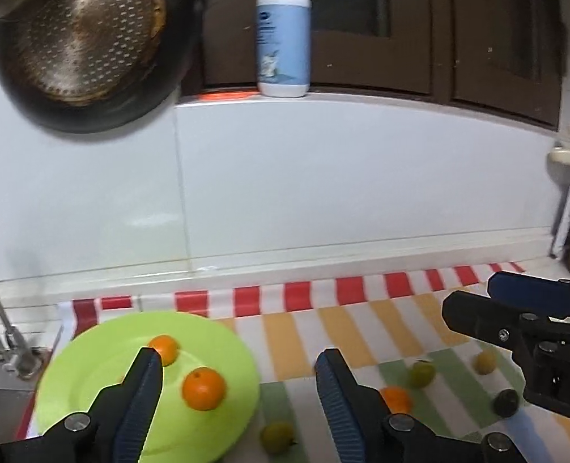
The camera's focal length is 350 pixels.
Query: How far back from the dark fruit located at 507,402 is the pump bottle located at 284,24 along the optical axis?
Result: The pump bottle located at 284,24 is farther by 0.072 m.
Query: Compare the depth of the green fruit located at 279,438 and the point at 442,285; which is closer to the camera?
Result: the green fruit located at 279,438
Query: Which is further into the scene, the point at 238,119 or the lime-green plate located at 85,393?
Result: The point at 238,119, it's more distant.
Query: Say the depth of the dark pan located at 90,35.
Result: I'd estimate 0.247 m.
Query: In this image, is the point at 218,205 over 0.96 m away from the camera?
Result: No
